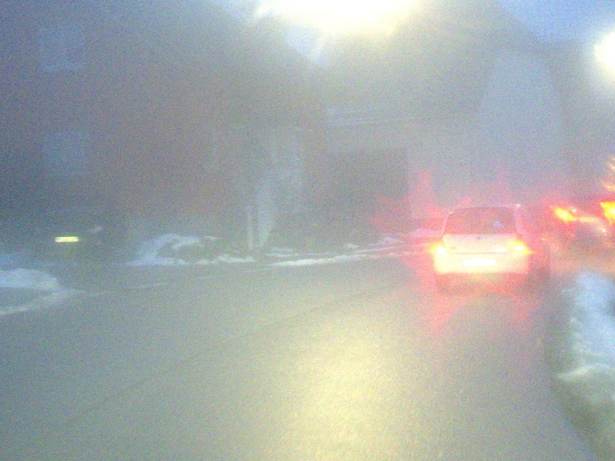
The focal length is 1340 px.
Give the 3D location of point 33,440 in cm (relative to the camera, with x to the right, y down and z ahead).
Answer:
(-174, 133, 851)

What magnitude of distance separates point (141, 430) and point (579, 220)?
25694 mm

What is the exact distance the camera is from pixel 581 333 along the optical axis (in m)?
14.6

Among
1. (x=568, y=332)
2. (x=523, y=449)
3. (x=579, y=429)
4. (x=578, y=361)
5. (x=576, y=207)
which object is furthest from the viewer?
(x=576, y=207)

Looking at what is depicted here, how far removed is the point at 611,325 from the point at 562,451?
23.6ft

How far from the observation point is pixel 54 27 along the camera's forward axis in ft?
119

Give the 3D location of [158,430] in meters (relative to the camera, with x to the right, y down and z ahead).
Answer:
(-1.00, 1.33, 9.00)

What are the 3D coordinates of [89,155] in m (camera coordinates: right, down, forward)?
(-5.90, -2.00, 36.12)

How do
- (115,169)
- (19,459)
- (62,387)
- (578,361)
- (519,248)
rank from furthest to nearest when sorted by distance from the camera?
(115,169), (519,248), (578,361), (62,387), (19,459)

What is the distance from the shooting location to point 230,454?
26.6ft

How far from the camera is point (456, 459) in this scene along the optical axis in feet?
27.0

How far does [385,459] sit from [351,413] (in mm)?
1630

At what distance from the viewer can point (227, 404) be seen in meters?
10.1

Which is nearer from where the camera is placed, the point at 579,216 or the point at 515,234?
the point at 515,234

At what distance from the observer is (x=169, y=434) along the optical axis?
8.87 metres

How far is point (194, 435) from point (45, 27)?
29.2 meters

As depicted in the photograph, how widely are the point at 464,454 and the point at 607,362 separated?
14.9ft

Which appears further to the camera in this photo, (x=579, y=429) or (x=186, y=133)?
(x=186, y=133)

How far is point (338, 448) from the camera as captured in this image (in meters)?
8.39

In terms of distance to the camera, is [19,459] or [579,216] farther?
[579,216]

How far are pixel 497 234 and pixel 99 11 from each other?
1811cm

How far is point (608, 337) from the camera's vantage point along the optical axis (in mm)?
14349

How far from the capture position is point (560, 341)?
47.4 ft
